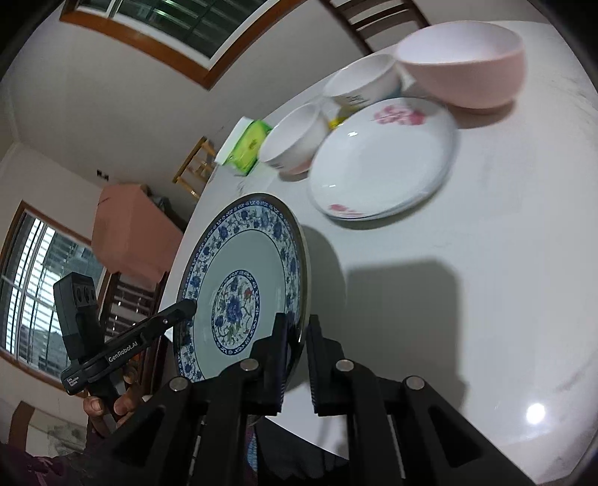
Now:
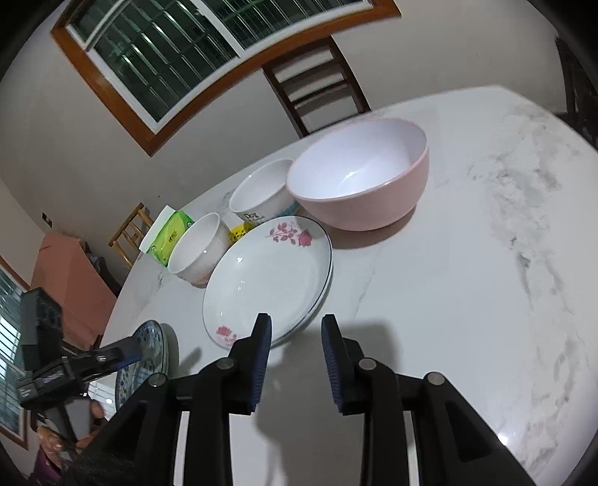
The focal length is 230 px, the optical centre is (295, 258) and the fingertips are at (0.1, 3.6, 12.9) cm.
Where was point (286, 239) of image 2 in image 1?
[394, 121]
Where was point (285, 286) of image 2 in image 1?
[403, 163]
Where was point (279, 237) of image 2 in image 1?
[385, 119]
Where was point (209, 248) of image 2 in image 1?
[310, 131]
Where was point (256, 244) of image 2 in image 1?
[362, 127]
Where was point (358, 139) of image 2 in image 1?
[454, 34]
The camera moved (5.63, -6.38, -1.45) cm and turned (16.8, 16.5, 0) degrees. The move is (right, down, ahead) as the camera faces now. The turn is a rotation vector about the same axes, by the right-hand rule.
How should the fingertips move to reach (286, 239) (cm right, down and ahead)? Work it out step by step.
Match in image 1: (394, 121)
Lens distortion: too large to triangulate
Estimated depth ≈ 29.2 cm
Right of the camera = (x - centre x) × depth / focal length = (286 - 295) × 29.2 / 230 = -1.1 cm
Down from the camera = (y - centre y) × depth / focal length = (239 - 258) × 29.2 / 230 = -2.4 cm
Offset = (right, down, depth) - fingertips = (-1.1, -2.4, 29.2) - (0.1, 3.6, 12.9) = (-1.2, -6.0, 16.3) cm
Between the fingers? no
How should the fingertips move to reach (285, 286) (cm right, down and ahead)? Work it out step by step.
Match in image 1: (403, 163)
Lens distortion: too large to triangulate
Estimated depth ≈ 25.9 cm
Right of the camera = (x - centre x) × depth / focal length = (285 - 295) × 25.9 / 230 = -1.1 cm
Down from the camera = (y - centre y) × depth / focal length = (286 - 258) × 25.9 / 230 = 3.2 cm
Offset = (right, down, depth) - fingertips = (-1.1, 3.2, 25.9) - (0.1, 3.6, 12.9) = (-1.2, -0.4, 13.0) cm
Between the fingers? no
